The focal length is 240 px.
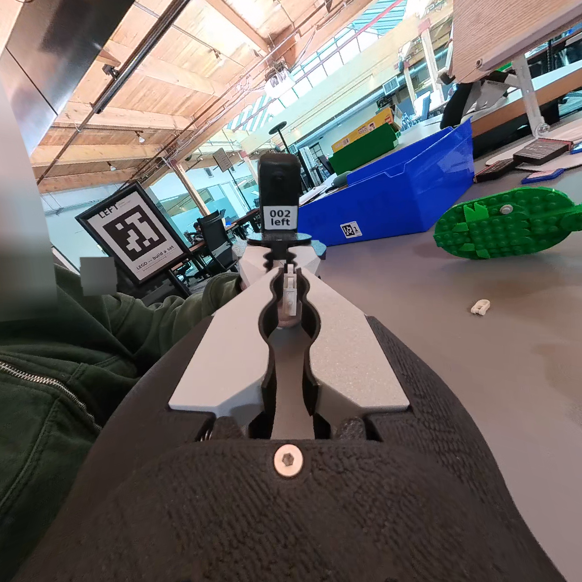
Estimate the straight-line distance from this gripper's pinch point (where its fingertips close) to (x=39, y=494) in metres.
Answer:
0.261

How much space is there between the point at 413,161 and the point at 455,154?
4.92 inches

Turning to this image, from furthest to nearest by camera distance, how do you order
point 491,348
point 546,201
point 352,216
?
point 352,216
point 546,201
point 491,348

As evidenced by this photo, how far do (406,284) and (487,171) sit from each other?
31.1cm

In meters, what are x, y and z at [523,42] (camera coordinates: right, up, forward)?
(0.325, 0.348, 0.342)

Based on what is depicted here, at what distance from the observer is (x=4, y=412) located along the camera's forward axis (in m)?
0.197

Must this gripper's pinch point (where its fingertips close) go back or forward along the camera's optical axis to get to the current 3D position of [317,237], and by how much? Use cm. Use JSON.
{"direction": "forward", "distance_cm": 38.4}

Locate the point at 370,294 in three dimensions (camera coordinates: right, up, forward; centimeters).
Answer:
(9.4, -0.4, 28.8)

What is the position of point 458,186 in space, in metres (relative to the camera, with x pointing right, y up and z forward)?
(0.273, 0.170, 0.398)

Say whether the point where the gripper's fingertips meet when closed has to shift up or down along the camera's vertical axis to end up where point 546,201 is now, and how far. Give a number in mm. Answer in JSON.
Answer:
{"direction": "up", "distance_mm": 54}

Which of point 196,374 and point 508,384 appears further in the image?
point 508,384

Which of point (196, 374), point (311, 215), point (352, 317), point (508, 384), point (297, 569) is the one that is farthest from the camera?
point (311, 215)

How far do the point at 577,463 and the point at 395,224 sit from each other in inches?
13.15

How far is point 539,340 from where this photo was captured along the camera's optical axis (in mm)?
150

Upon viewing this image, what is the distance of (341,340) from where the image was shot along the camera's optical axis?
84 mm

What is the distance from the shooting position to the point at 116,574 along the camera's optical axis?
37 mm

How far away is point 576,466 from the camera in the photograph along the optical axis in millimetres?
100

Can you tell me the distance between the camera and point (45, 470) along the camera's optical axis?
0.648ft

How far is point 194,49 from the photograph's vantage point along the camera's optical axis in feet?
13.237

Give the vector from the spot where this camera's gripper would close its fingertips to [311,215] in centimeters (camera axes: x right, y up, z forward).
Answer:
(4.2, 13.9, 34.4)

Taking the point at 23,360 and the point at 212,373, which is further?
the point at 23,360

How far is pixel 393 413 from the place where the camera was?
63mm

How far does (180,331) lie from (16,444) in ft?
0.569

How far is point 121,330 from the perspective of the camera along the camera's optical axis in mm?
340

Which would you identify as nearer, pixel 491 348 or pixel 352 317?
pixel 352 317

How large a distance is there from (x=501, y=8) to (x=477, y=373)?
0.558m

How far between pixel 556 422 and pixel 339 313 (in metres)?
0.119
